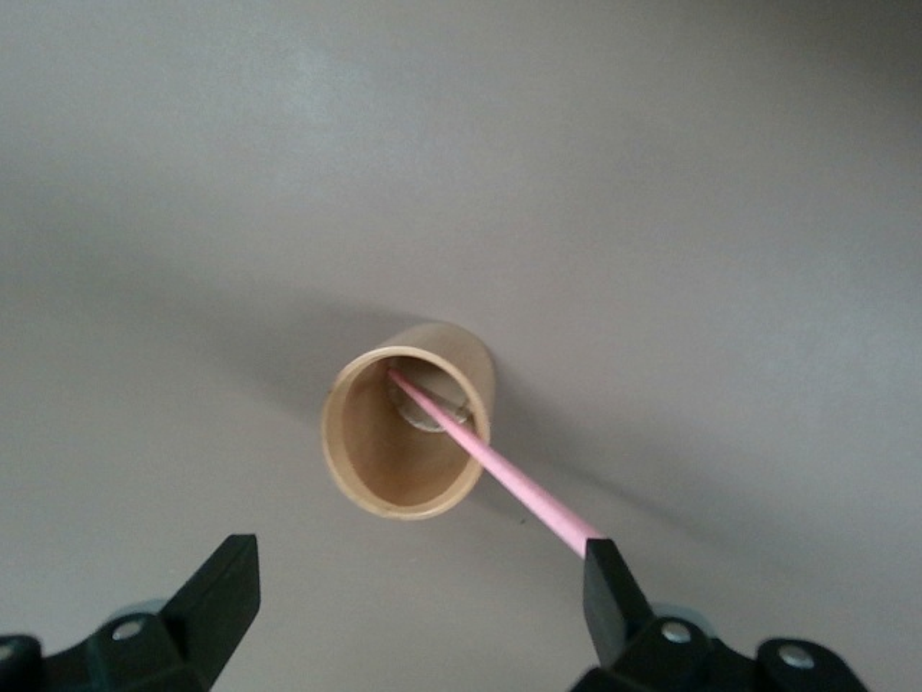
Operator: Where in the image do you see the chopstick, and how far from the camera (in millimetres)?
Robot: (497,467), 229 mm
Operator: fingers to the tan-brown cup how far
A rough figure will do. Answer in a sentence.
Robot: I estimate 197 mm.
